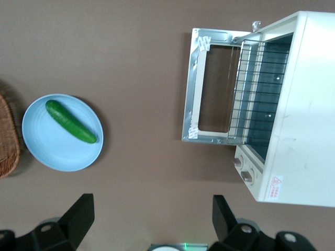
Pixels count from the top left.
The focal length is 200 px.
Query: Compute the left/right, up/down and forward/back components of the move to the cream-white oven at <306, 104>, in the hand frame. Answer in cm.
Result: 25.0 to the right; 6.4 up; 20.9 forward
